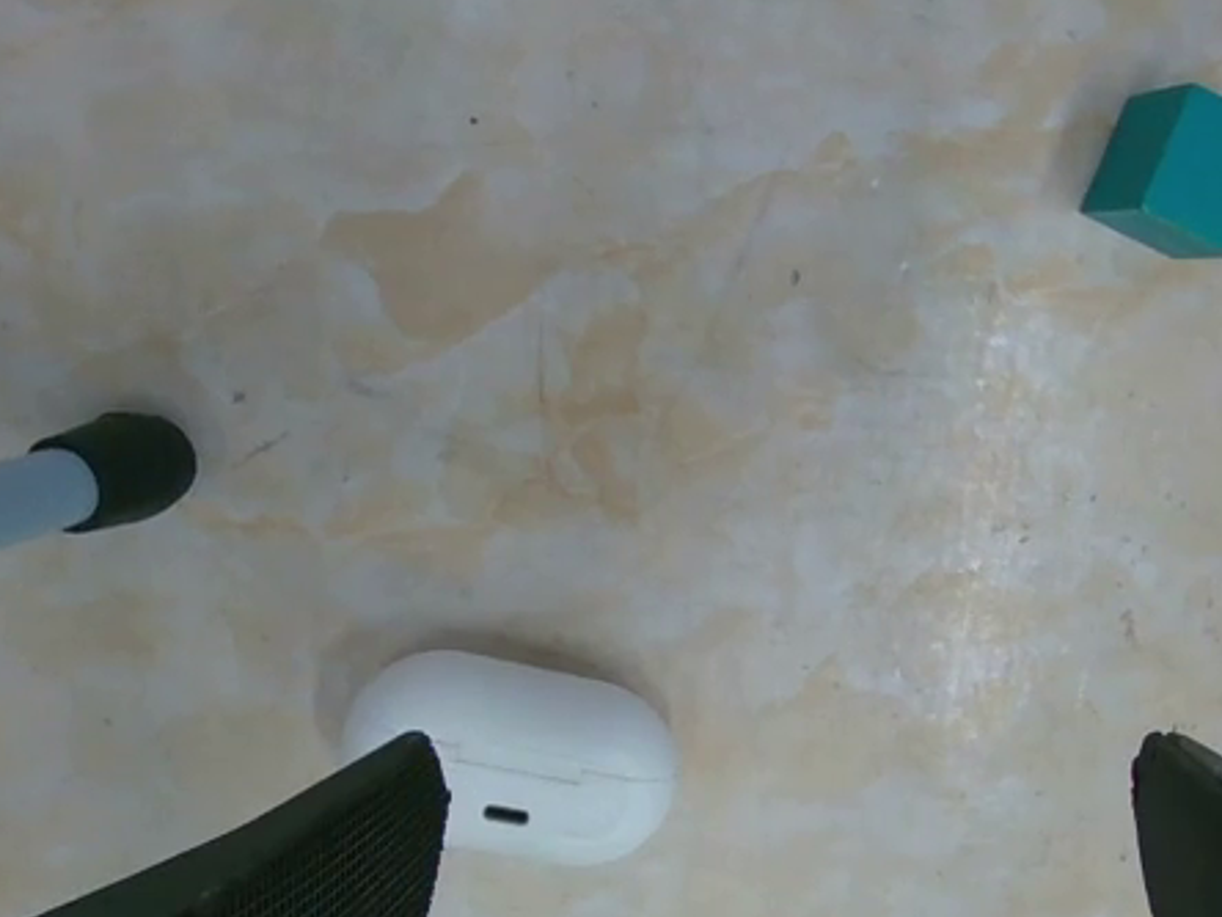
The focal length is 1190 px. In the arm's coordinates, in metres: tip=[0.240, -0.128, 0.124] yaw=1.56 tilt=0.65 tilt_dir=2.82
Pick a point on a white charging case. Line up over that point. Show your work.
White charging case: pixel (554, 747)
Spot straight below the gripper: (672, 572)
Gap right in the picture ≈ -0.028 m
Gap up in the picture ≈ -0.029 m
Picture right, in the arm's axes = (cos(yaw), sin(yaw)) = (cos(1.56), sin(1.56)) = (0.011, 1.000)
Picture up, in the arm's axes = (-sin(yaw), cos(yaw)) = (-1.000, 0.011)
Move = gap right * picture right + gap up * picture up = -0.028 * (0.011, 1.000) + (-0.029) * (-1.000, 0.011) = (0.029, -0.028) m
Target = tip + move = (0.240, -0.128) + (0.029, -0.028) = (0.269, -0.156) m
Length of the move = sqrt(0.029^2 + (-0.028)^2) = 0.040 m
Lined up before moving (within 0.02 m)? 0.040 >= 0.02, so no
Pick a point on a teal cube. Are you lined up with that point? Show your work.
Teal cube: pixel (1195, 155)
Spot straight below the gripper: (672, 572)
Gap right in the picture ≈ 0.097 m
Gap up in the picture ≈ 0.083 m
Picture right, in the arm's axes = (cos(yaw), sin(yaw)) = (cos(1.56), sin(1.56)) = (0.011, 1.000)
Picture up, in the arm's axes = (-sin(yaw), cos(yaw)) = (-1.000, 0.011)
Move = gap right * picture right + gap up * picture up = 0.097 * (0.011, 1.000) + 0.083 * (-1.000, 0.011) = (-0.082, 0.098) m
Target = tip + move = (0.240, -0.128) + (-0.082, 0.098) = (0.158, -0.030) m
Length of the move = sqrt((-0.082)^2 + 0.098^2) = 0.128 m
Lined up (within 0.02 m)? 0.128 >= 0.02, so no
